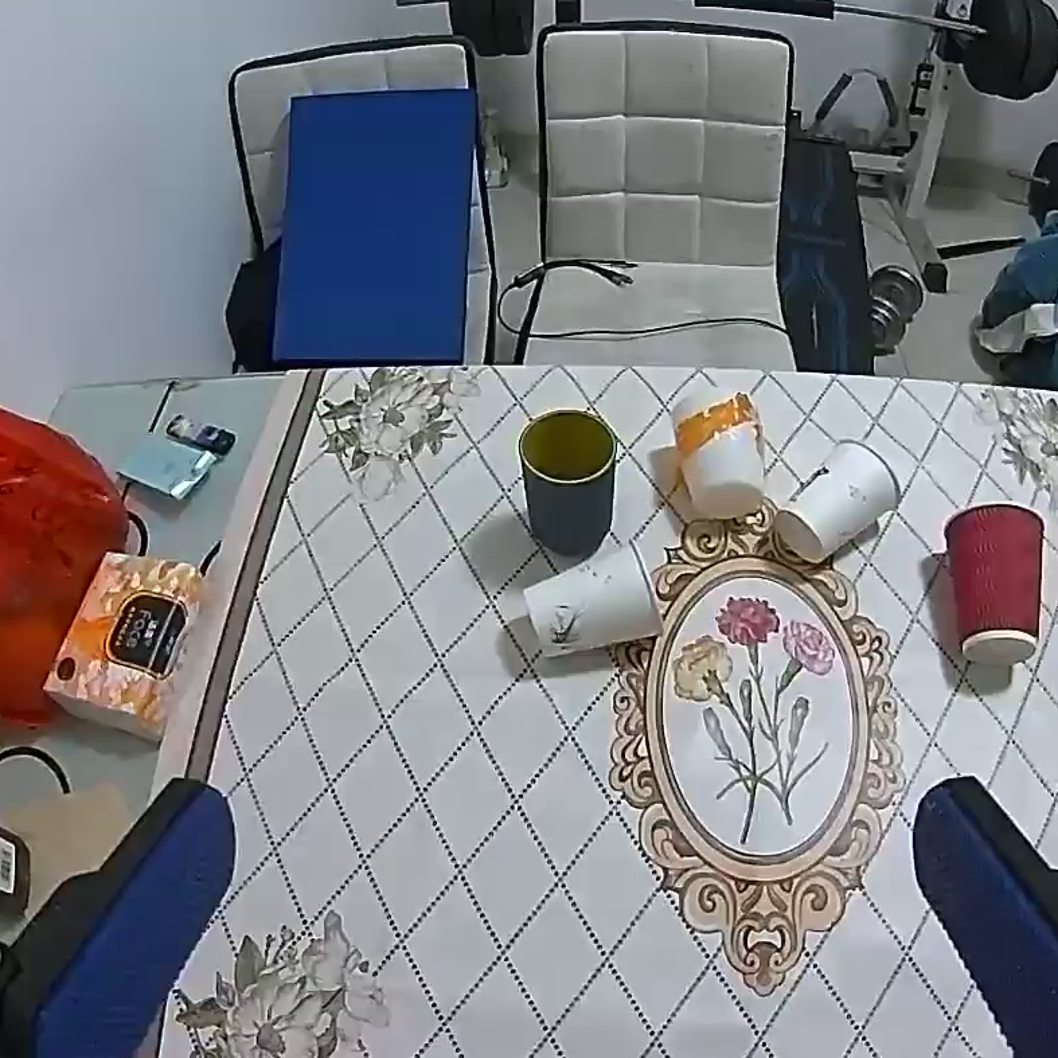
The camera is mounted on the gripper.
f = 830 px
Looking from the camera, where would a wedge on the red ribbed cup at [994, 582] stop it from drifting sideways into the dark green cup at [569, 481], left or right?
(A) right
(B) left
(B) left
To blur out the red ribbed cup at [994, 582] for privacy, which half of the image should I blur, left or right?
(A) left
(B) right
(B) right
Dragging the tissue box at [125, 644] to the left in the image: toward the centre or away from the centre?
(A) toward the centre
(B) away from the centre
(B) away from the centre
